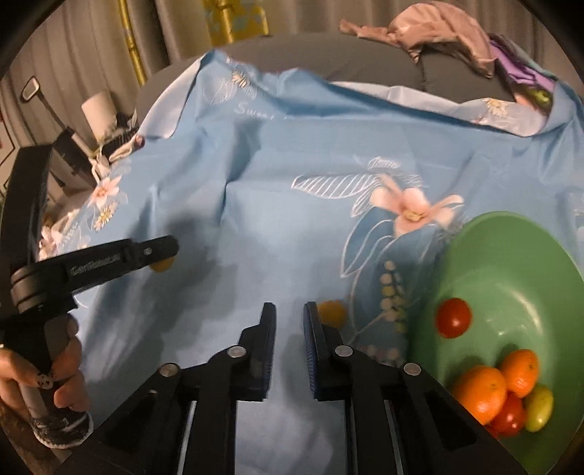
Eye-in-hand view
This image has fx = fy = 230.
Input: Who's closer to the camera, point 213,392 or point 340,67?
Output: point 213,392
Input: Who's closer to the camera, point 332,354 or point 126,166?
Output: point 332,354
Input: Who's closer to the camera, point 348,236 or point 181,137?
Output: point 348,236
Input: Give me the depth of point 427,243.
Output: 6.3in
